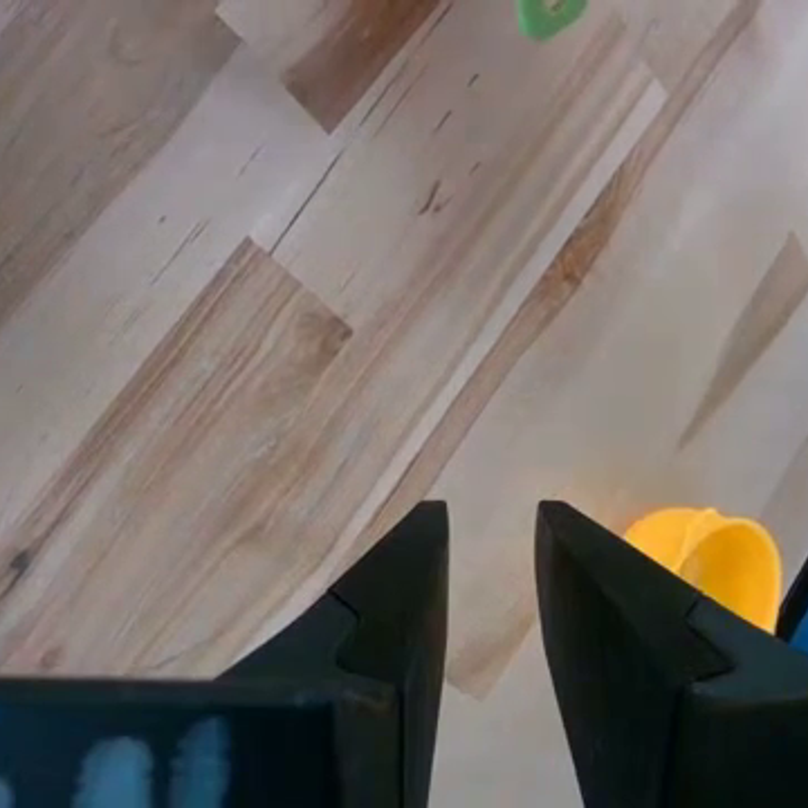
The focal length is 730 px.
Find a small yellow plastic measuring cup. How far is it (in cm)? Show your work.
Position in the image: (714, 548)
Opposite edges: (658, 511), (780, 591)
Apparent size = √((780 − 658)² + (591 − 511)²) = 146 px
Real size ≈ 5.8 cm
Distance = focal length × real size ÷ apparent size = 730 × 5.8 ÷ 146 = 29.0 cm
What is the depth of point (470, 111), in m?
0.238
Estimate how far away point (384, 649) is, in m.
0.063
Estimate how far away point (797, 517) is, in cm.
36.6
